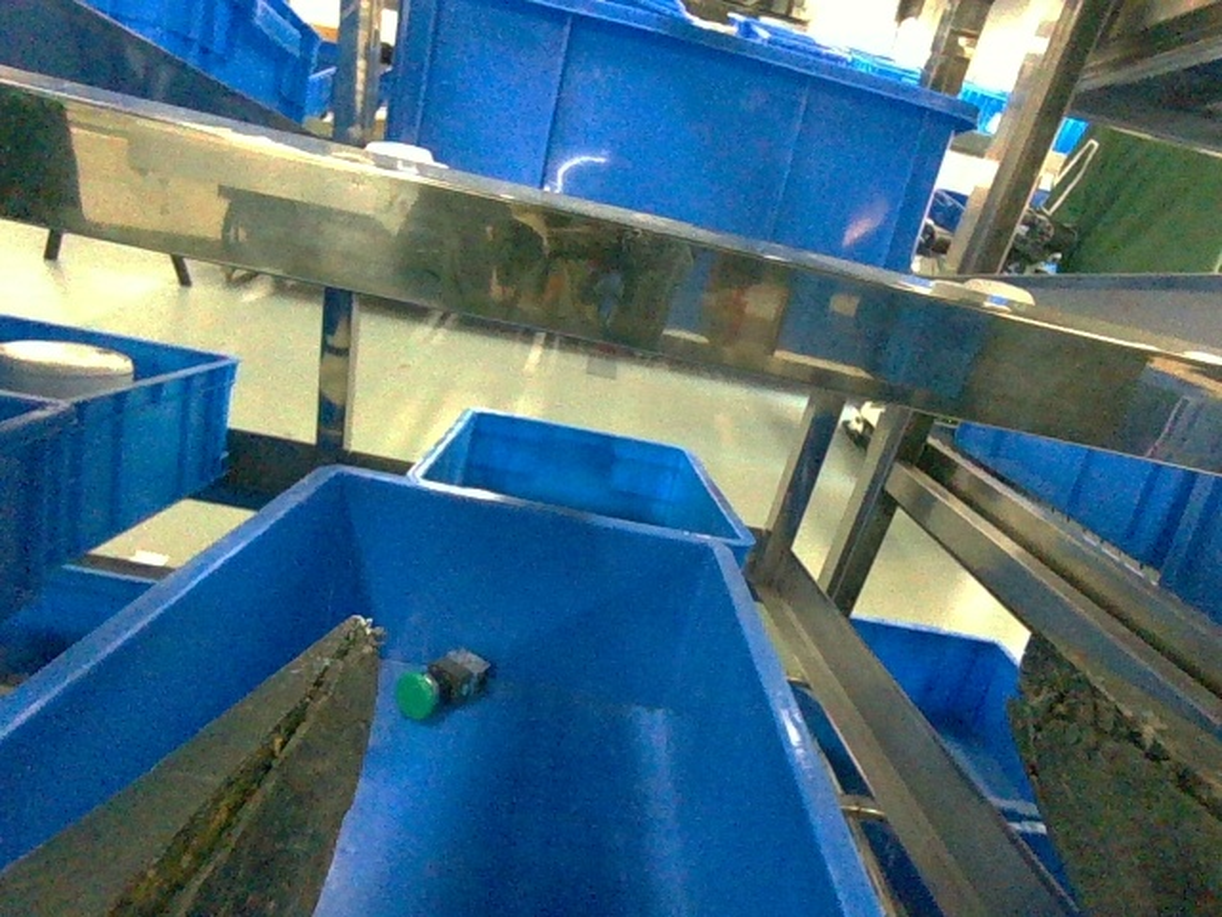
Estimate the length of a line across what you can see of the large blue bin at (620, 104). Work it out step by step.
Physical size ≈ 42.3 cm
Edges: (398, 51), (933, 179)
Size in pixels = √((933 − 398)² + (179 − 51)²) = 550 px
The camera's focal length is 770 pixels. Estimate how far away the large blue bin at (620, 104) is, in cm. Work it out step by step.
Depth = focal length × physical size ÷ size in pixels = 770 × 42.3 ÷ 550 = 59.2 cm
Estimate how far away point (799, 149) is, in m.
0.60
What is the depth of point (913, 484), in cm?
98.6
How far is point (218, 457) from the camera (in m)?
1.03
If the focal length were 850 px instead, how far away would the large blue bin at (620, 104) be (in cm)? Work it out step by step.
Depth = focal length × physical size ÷ size in pixels = 850 × 42.3 ÷ 550 = 65.4 cm
